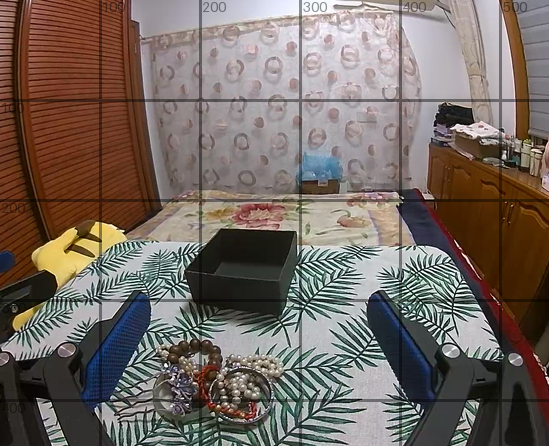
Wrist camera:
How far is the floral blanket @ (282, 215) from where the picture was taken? About 4.4 ft
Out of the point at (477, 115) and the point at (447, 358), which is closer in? The point at (447, 358)
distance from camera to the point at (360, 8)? About 5.2 ft
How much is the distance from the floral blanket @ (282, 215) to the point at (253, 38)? About 5.1 ft
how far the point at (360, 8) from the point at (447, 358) About 8.0 ft
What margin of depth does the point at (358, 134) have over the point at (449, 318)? About 5.8 ft
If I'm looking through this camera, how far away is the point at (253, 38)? About 6.0 ft
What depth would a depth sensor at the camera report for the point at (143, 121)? About 6.5 ft
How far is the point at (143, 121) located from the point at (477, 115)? About 9.0 ft
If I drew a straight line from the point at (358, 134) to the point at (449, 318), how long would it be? About 6.6 ft
